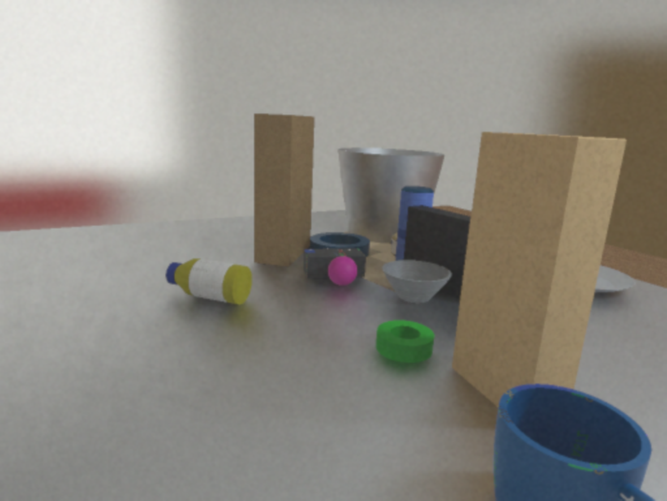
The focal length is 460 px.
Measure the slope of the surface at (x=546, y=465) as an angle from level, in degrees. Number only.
90
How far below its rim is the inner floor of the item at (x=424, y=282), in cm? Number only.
3
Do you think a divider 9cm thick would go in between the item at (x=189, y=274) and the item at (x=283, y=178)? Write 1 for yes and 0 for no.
1
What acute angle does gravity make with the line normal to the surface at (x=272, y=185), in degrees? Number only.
90
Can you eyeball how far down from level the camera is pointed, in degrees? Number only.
16
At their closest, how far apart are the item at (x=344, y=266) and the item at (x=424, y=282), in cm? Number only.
4
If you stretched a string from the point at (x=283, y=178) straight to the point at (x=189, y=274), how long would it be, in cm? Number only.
22
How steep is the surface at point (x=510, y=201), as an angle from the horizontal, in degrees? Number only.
90
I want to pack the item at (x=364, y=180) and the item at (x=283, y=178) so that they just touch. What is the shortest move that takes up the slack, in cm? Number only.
9
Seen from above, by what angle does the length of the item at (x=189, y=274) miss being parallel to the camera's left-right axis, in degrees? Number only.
19
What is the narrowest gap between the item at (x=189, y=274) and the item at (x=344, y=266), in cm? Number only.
12
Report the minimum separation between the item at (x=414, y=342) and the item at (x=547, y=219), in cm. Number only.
3
